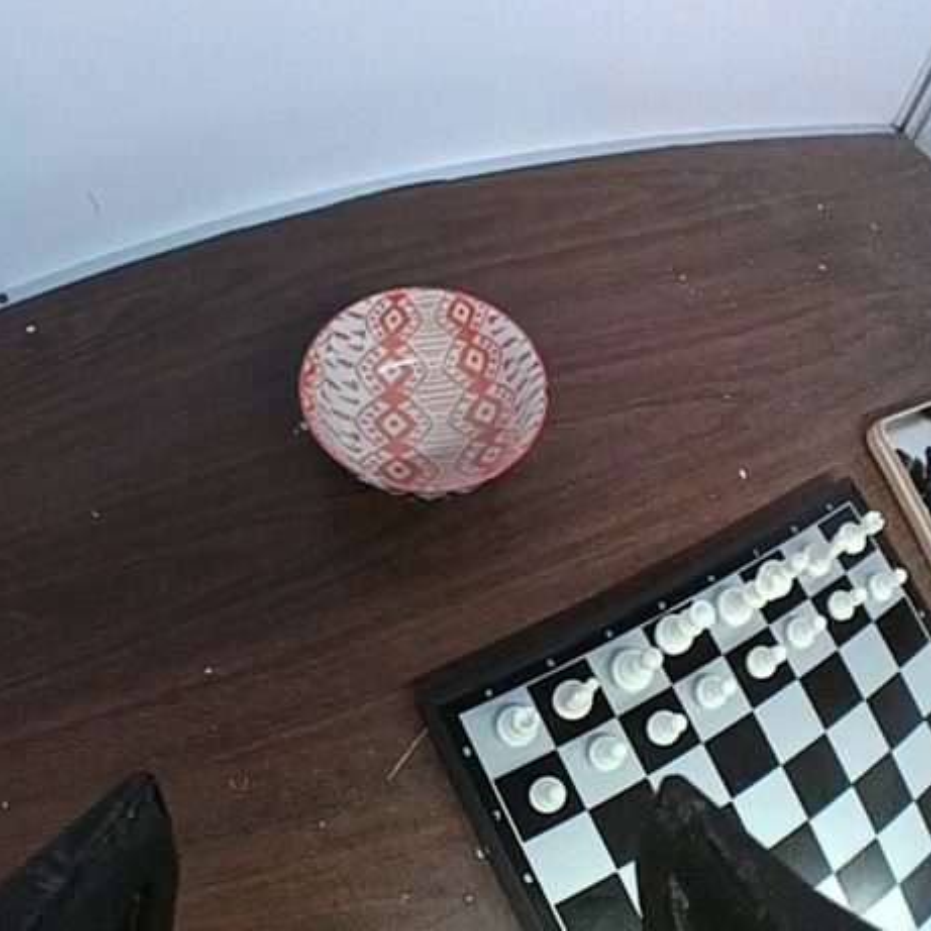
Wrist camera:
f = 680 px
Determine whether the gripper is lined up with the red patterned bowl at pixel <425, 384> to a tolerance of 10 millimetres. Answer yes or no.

No

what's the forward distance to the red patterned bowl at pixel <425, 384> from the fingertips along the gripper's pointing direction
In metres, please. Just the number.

0.293

